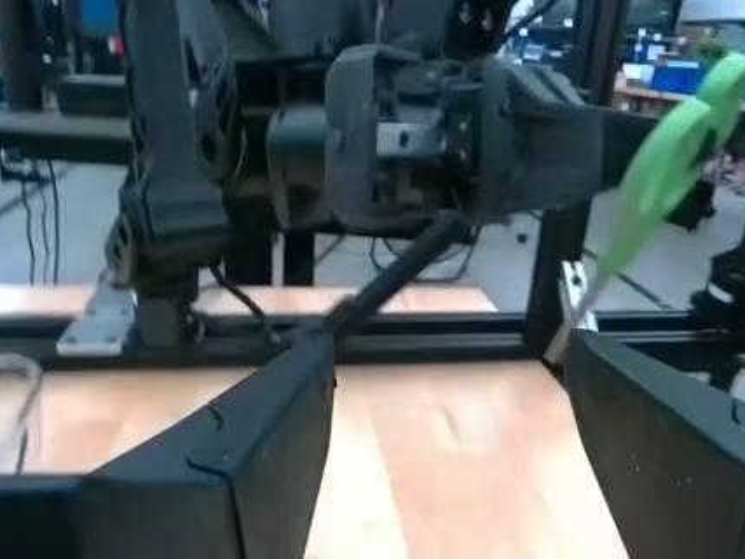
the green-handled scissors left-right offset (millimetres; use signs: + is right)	87
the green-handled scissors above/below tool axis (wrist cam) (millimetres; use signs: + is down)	-26
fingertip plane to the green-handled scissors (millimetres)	91
